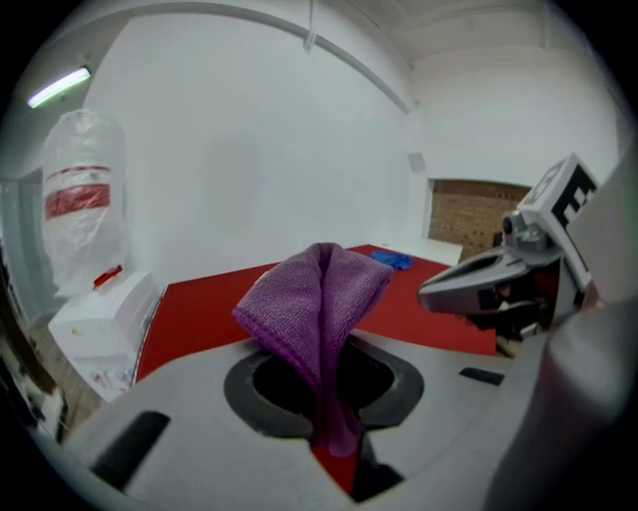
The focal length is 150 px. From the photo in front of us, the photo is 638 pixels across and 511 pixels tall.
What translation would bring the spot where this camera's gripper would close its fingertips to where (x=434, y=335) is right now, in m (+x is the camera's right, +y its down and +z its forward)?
(0.254, 0.133, 0.160)

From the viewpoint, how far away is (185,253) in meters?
0.47

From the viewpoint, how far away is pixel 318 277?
0.10 meters

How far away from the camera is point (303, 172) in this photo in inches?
26.72

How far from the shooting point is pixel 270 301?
73mm

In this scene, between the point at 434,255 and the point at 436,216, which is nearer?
the point at 434,255

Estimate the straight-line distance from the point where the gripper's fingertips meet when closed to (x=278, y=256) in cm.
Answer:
64.0

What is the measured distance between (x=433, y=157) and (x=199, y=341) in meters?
2.09

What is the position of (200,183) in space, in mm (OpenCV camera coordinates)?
(-441, -266, 445)

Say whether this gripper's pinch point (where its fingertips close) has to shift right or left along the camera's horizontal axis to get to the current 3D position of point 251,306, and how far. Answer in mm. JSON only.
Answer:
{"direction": "left", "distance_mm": 41}

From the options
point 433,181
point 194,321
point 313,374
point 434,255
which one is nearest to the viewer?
point 313,374

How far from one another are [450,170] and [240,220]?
1867mm

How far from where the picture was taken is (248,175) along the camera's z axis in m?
0.54

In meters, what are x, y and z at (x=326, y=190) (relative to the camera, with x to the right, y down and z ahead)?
(0.039, -0.350, 0.781)

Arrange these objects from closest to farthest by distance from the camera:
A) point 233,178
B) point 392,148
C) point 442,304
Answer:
point 442,304, point 233,178, point 392,148

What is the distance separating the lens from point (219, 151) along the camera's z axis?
1.475ft

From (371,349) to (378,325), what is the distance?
30.3cm

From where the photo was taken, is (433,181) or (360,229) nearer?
(360,229)

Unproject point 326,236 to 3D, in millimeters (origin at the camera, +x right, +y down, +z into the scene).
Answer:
(41, -106, 860)

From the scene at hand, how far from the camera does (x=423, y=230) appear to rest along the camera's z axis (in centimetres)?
150.1

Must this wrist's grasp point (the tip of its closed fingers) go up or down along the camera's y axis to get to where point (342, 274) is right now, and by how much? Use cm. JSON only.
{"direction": "up", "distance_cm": 3.9}

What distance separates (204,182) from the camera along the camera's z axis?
1.484ft

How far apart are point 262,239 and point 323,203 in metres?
0.38

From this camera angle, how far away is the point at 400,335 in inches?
11.30

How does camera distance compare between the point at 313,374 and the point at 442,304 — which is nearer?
the point at 313,374

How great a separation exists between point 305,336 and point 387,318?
1.144ft

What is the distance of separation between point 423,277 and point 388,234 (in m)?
0.78
